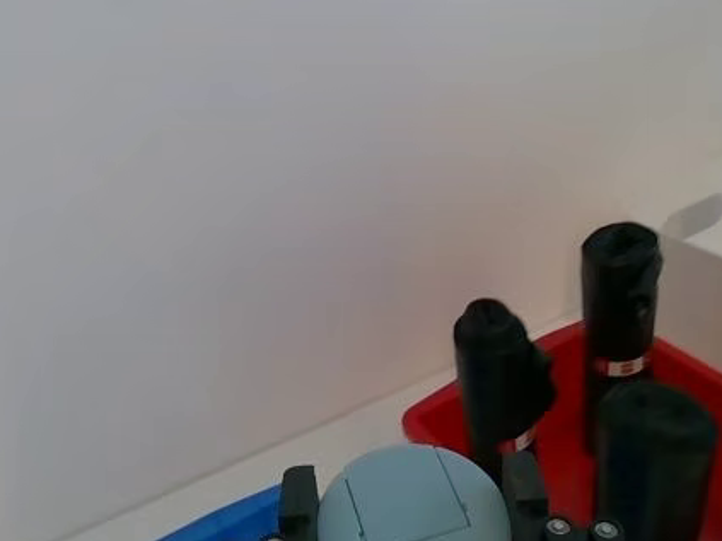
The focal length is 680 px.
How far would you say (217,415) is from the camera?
47.8 cm

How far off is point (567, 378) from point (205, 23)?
1.060ft

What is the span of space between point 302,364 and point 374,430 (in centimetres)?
7.7

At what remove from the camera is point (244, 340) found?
0.464 metres

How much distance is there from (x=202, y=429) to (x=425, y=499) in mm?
333

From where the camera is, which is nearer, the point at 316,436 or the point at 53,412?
the point at 53,412

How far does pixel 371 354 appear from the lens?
0.521 m

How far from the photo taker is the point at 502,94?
477 mm

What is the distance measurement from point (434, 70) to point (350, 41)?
0.065m

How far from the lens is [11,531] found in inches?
17.41

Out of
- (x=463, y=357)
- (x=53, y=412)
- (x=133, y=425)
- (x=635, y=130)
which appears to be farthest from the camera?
(x=635, y=130)

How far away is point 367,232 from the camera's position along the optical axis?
1.553ft

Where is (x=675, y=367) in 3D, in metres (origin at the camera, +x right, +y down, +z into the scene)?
(0.198, 0.061, 0.417)

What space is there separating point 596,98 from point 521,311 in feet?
0.608

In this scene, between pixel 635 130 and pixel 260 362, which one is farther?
pixel 635 130

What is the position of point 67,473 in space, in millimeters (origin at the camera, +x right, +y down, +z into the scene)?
(-191, 133, 445)

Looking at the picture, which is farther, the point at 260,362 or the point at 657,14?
the point at 657,14

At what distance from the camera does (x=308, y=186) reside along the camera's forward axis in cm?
43.9

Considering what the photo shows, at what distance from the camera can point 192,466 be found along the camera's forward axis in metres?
0.485

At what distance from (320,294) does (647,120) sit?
12.20 inches

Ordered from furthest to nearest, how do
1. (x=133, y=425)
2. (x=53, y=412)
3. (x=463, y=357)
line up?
(x=133, y=425), (x=53, y=412), (x=463, y=357)

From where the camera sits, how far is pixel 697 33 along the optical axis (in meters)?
0.533

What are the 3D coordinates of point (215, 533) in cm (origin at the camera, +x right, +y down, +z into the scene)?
(-7.7, 13.9, 35.8)
